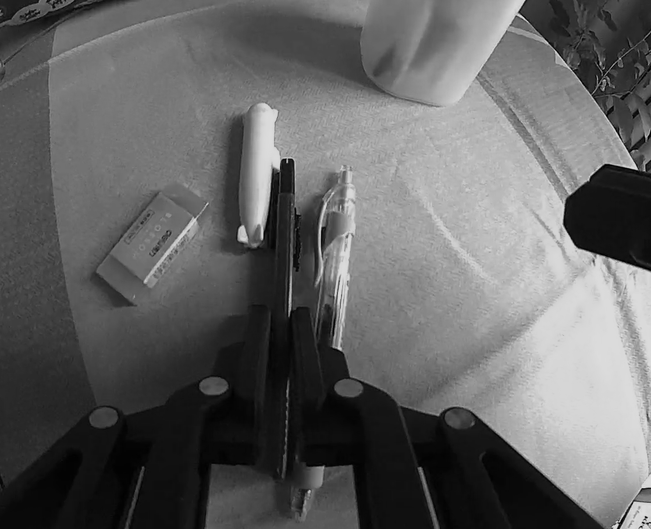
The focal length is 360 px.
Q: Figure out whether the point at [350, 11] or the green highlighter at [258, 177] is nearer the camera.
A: the green highlighter at [258, 177]
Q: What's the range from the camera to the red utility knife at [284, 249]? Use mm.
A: 129 millimetres
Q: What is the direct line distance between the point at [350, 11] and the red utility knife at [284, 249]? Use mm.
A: 178 millimetres
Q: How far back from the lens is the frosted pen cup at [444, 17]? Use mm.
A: 123 millimetres
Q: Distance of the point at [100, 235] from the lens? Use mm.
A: 125 millimetres
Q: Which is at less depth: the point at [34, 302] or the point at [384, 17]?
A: the point at [34, 302]
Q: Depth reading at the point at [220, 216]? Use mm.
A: 138 millimetres
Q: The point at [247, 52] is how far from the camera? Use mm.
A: 168 millimetres
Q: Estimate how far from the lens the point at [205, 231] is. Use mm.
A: 135 millimetres
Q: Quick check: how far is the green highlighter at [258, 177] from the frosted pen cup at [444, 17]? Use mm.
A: 110 millimetres
